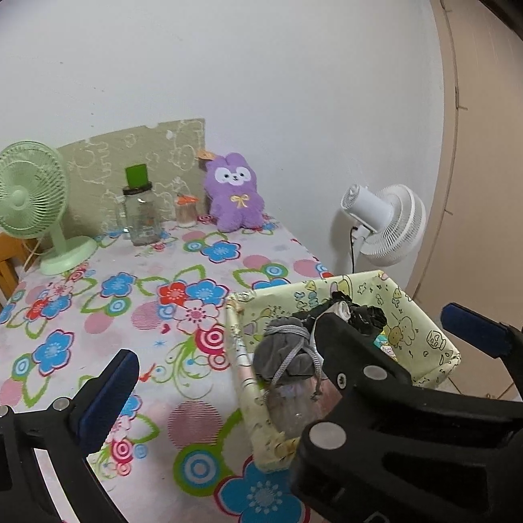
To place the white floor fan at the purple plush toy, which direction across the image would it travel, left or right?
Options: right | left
left
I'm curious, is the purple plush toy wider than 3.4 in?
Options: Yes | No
Yes
